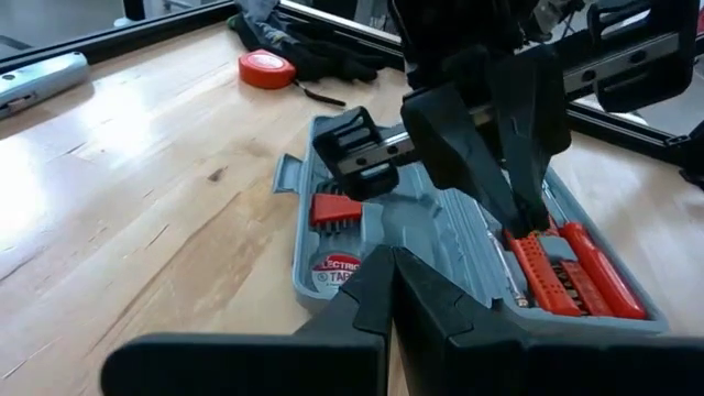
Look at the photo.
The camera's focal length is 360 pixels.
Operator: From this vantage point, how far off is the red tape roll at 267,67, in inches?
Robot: 16.1
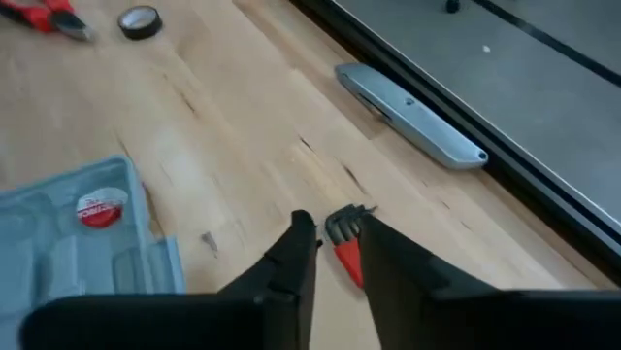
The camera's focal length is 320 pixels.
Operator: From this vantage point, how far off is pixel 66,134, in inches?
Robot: 10.8
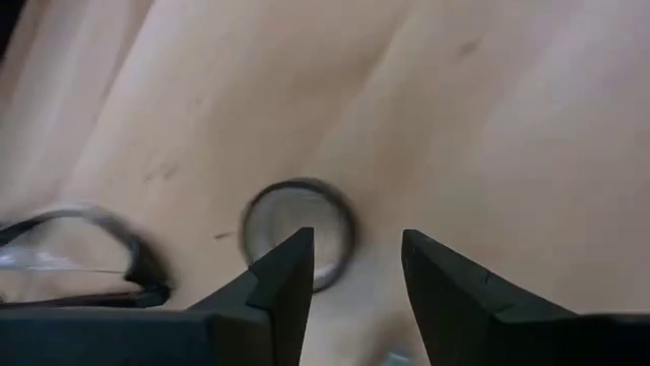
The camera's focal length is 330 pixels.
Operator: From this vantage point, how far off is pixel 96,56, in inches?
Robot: 5.2
